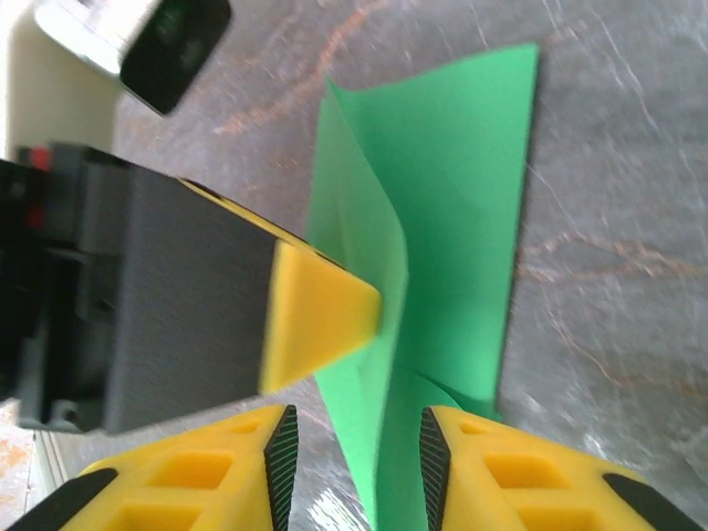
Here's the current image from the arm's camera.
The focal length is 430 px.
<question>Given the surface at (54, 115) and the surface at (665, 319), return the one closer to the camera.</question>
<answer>The surface at (665, 319).</answer>
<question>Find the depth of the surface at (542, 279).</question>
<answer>111mm.</answer>
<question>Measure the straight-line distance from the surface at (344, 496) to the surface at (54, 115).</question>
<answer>155mm.</answer>
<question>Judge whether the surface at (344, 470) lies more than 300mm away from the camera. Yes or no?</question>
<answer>No.</answer>
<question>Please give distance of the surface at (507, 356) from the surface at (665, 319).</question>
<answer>38mm.</answer>
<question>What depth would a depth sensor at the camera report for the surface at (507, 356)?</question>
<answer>118mm.</answer>
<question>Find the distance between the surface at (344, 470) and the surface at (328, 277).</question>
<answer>94mm.</answer>
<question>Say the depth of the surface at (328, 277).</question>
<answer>104mm.</answer>
